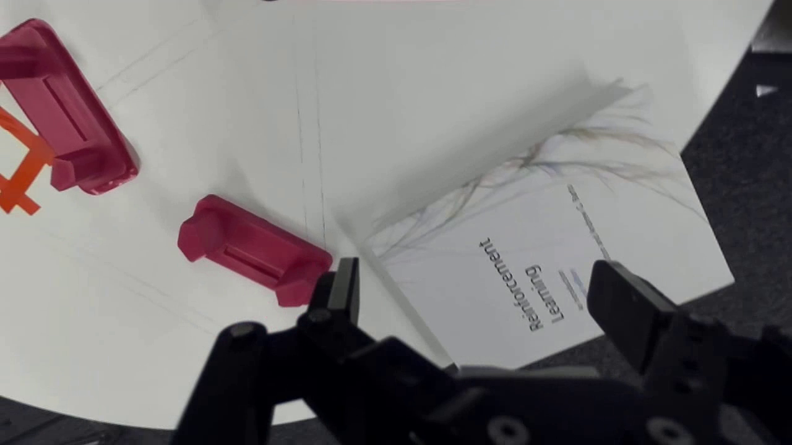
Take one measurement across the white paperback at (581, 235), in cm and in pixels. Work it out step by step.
Real size ~ 23.5 cm
Endpoints: (419, 315), (690, 182)
Size in pixels = sqrt((690 - 419)**2 + (315 - 182)**2) = 302 px
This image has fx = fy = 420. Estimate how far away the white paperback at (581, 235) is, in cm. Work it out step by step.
Depth = focal length * real size / size in pixels = 420 * 23.5 / 302 = 32.7 cm
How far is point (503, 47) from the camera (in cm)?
32.7
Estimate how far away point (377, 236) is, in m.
0.36
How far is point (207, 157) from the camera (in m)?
0.39
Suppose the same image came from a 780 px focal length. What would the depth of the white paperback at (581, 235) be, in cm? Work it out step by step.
Depth = focal length * real size / size in pixels = 780 * 23.5 / 302 = 60.7 cm
